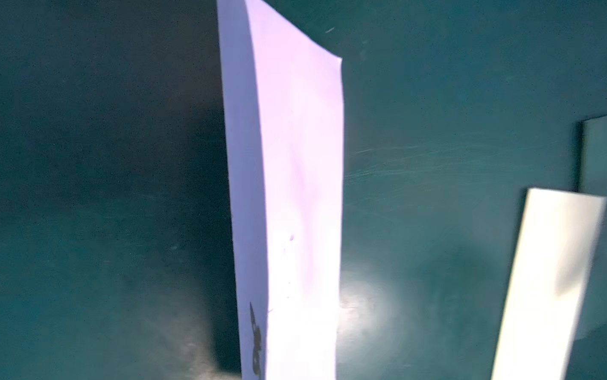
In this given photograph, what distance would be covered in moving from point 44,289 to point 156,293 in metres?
0.059

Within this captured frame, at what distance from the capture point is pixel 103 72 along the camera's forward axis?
0.479ft

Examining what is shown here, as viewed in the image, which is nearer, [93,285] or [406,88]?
[93,285]

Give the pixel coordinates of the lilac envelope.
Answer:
[293,182]

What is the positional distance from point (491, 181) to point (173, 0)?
273 mm

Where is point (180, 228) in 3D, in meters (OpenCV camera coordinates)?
(-0.076, 0.022, 0.165)

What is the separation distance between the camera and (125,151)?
0.151 meters

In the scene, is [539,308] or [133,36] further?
[539,308]

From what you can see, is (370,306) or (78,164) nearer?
(78,164)

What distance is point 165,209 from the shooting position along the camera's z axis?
6.33 inches

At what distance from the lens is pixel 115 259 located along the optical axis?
0.491 feet

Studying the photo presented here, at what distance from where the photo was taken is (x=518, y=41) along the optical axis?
0.276 metres

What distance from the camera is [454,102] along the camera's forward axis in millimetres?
251

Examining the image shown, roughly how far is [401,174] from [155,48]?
0.600 ft

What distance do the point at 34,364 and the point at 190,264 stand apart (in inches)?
3.95

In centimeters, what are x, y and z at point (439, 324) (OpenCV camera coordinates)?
(11.6, 11.1, 25.9)

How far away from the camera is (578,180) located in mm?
323

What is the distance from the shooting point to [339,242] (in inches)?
8.35
